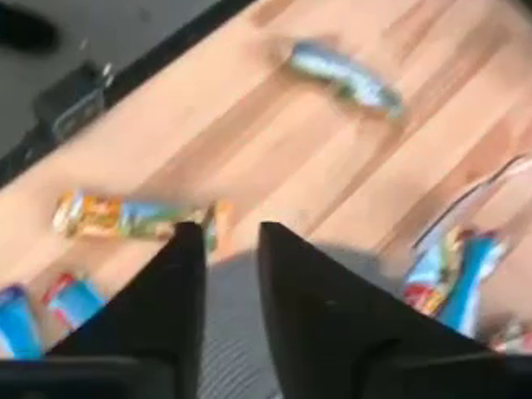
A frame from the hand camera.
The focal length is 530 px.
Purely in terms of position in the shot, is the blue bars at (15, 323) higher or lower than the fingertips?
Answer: In the shot, the blue bars at (15, 323) appears lower than the fingertips.
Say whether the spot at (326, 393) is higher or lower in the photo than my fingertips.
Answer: In the photo, the spot at (326, 393) appears lower than the fingertips.
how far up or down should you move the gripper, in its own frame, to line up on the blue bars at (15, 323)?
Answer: The gripper should go 180 millimetres down.
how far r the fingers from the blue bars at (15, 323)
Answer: About 305 millimetres from the blue bars at (15, 323).
